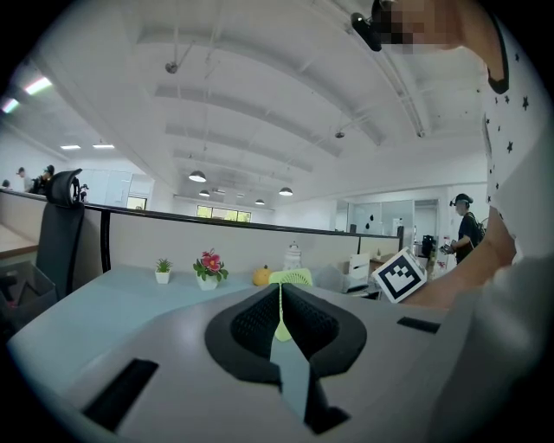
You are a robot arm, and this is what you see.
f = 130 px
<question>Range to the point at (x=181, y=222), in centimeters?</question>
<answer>50.9cm.</answer>
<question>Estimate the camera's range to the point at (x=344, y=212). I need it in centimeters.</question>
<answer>518.5cm.</answer>
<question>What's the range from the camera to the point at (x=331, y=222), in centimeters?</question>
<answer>455.7cm.</answer>
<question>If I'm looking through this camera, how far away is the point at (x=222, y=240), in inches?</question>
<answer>23.5in.</answer>
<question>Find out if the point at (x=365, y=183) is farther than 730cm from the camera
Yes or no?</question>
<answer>No.</answer>
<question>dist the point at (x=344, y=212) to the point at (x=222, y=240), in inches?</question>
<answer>218.0in.</answer>
